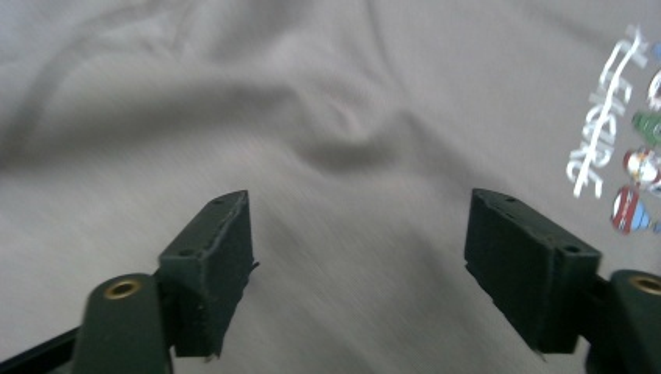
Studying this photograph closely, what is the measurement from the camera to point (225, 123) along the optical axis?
0.159m

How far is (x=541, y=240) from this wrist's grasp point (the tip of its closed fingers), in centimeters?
5.6

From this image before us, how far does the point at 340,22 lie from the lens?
180 mm

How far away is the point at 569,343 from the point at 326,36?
0.531 ft

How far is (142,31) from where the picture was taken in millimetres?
168

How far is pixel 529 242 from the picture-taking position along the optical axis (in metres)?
0.071

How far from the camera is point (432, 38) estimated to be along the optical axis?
183 mm

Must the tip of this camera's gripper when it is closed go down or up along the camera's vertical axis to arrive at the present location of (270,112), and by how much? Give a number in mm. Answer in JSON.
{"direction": "up", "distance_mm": 42}

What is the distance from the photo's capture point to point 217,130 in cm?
15.9

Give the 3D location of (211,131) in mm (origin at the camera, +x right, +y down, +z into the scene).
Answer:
(-55, -26, 158)

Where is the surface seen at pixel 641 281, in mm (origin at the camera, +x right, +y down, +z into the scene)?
(57, 17, 62)

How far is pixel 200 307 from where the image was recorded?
6.7 cm

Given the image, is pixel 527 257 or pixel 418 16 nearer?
pixel 527 257

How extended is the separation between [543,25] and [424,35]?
0.074 meters

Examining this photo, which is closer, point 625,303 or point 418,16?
point 625,303

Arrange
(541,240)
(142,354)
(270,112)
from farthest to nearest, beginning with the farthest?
(270,112) → (541,240) → (142,354)

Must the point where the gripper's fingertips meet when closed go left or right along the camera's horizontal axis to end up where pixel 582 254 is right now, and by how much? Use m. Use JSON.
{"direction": "right", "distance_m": 0.038}

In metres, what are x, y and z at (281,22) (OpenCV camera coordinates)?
(-0.025, -0.085, 0.175)

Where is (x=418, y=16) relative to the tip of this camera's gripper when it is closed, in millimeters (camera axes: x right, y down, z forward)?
(41, -101, 75)

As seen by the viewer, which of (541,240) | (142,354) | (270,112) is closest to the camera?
(142,354)

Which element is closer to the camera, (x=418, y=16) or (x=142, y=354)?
(x=142, y=354)

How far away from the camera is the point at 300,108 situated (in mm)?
163

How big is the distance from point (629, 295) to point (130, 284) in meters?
0.089

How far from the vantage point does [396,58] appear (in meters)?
0.176

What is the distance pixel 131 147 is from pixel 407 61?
0.459 ft

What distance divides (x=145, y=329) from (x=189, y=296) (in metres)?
0.014

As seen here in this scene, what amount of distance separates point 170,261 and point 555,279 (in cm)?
7.4
